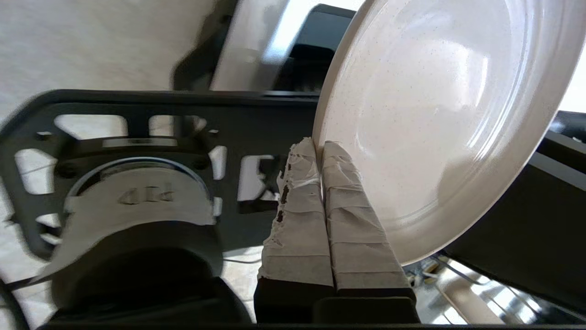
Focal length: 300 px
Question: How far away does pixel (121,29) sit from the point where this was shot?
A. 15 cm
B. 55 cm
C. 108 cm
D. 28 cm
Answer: B. 55 cm

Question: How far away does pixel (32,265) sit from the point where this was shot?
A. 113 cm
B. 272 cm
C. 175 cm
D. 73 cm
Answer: D. 73 cm

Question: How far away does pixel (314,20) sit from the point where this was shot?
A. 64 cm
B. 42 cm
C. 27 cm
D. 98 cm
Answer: B. 42 cm

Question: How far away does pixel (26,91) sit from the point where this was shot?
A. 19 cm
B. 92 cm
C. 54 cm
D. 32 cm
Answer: C. 54 cm

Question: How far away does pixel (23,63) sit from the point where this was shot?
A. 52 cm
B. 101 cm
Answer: A. 52 cm

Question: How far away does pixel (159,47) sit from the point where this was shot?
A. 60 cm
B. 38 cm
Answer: A. 60 cm

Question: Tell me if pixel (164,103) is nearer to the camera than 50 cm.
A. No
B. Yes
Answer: B. Yes

